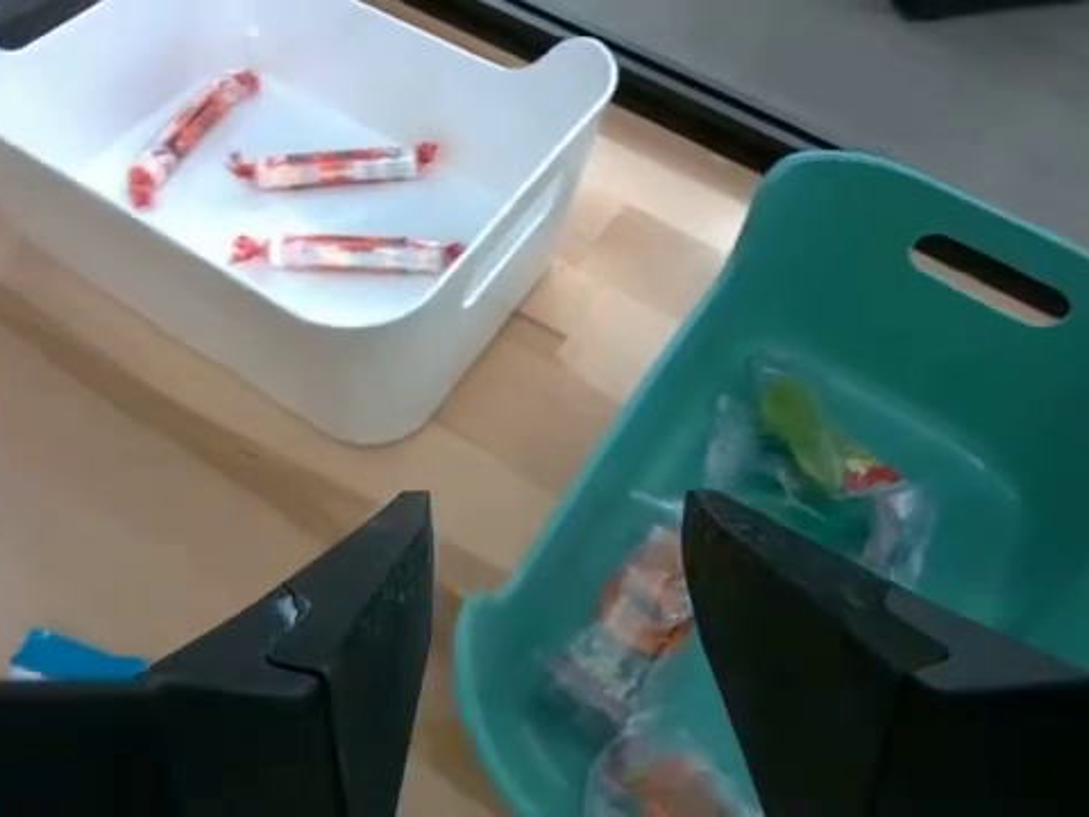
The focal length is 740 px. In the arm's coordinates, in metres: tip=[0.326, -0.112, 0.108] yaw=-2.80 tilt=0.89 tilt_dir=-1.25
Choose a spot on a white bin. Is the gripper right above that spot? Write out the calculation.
White bin: at (355, 296)
Where the gripper would land: (534, 670)
Error right in the image: about -0.063 m
Error up in the image: about 0.131 m
Image right, in the arm's axes = (cos(yaw), sin(yaw)) = (cos(-2.80), sin(-2.80)) = (-0.942, -0.335)
Image up, in the arm's axes = (-sin(yaw), cos(yaw)) = (0.335, -0.942)
Move = error right * image right + error up * image up = -0.063 * (-0.942, -0.335) + 0.131 * (0.335, -0.942) = (0.103, -0.102) m
Goal = tip + move = (0.326, -0.112) + (0.103, -0.102) = (0.429, -0.214) m
Distance to move = sqrt(0.103^2 + (-0.102)^2) = 0.145 m
Lined up (within 0.02 m)? 0.145 >= 0.02, so no
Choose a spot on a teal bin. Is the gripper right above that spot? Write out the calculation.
Teal bin: at (922, 455)
Where the gripper would land: (534, 670)
Error right in the image: about 0.137 m
Error up in the image: about 0.074 m
Image right, in the arm's axes = (cos(yaw), sin(yaw)) = (cos(-2.80), sin(-2.80)) = (-0.942, -0.335)
Image up, in the arm's axes = (-sin(yaw), cos(yaw)) = (0.335, -0.942)
Move = error right * image right + error up * image up = 0.137 * (-0.942, -0.335) + 0.074 * (0.335, -0.942) = (-0.104, -0.116) m
Goal = tip + move = (0.326, -0.112) + (-0.104, -0.116) = (0.222, -0.228) m
Distance to move = sqrt((-0.104)^2 + (-0.116)^2) = 0.156 m
Lined up (within 0.02 m)? 0.156 >= 0.02, so no
